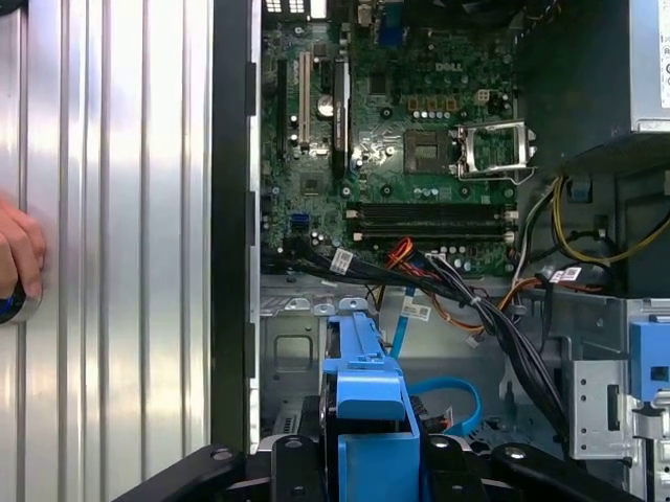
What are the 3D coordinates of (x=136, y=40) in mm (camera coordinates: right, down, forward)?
(-195, -214, 409)

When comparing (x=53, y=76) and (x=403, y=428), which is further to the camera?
(x=53, y=76)

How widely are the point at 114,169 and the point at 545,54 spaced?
0.415m

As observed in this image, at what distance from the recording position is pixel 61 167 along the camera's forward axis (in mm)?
405

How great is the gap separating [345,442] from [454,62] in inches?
15.50

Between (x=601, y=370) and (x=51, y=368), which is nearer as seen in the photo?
(x=601, y=370)

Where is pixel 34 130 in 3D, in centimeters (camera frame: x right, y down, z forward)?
(-29.4, -12.3, 40.4)

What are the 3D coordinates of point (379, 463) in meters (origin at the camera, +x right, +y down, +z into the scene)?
(0.012, 0.054, 0.107)

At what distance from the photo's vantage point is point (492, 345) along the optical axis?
0.411 meters

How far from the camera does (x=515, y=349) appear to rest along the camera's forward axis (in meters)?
0.305

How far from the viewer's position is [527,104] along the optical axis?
1.281 feet

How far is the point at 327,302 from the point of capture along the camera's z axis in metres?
0.261

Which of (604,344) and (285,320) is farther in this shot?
(285,320)

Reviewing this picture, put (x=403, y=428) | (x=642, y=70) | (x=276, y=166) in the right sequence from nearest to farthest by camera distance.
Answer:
(x=403, y=428)
(x=642, y=70)
(x=276, y=166)

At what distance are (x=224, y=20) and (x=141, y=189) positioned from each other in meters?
0.225

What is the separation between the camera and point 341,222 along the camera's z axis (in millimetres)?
394

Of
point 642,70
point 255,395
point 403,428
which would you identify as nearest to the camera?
point 403,428

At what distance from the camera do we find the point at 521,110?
0.399 metres

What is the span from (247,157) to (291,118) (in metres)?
0.163

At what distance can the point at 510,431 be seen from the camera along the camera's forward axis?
0.397m

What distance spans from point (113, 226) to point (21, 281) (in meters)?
0.092

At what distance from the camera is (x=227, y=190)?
0.771 ft

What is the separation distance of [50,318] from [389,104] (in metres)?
0.392
